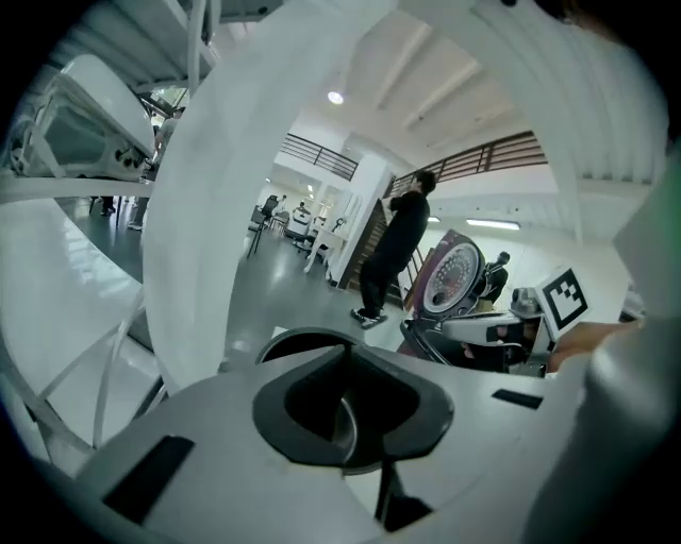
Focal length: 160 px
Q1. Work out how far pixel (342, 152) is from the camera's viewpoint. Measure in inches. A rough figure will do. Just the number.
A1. 193

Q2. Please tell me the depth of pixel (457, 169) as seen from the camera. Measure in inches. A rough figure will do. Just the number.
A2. 108

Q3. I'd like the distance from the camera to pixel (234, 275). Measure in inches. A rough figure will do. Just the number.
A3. 21

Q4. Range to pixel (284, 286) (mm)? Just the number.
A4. 1926

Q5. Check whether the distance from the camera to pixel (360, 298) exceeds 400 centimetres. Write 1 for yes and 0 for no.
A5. 0

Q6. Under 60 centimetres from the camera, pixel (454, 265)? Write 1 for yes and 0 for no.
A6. 1

